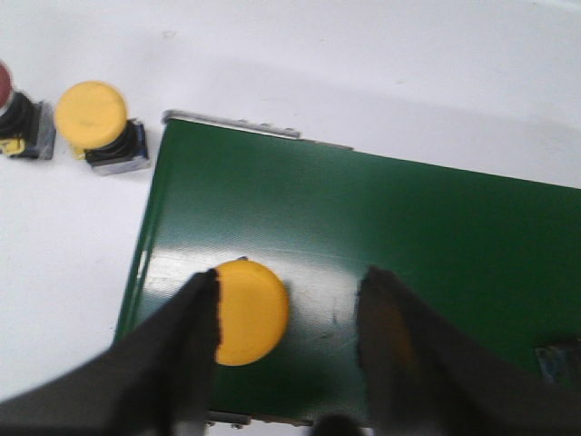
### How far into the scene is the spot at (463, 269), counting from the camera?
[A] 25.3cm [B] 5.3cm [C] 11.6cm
A

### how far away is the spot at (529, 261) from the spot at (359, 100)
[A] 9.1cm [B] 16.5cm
B

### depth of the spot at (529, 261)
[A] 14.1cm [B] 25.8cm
B

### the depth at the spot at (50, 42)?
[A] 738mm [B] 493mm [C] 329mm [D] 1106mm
C

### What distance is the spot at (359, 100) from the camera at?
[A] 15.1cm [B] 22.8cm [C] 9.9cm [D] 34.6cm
D

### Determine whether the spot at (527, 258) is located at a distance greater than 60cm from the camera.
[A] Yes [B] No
B

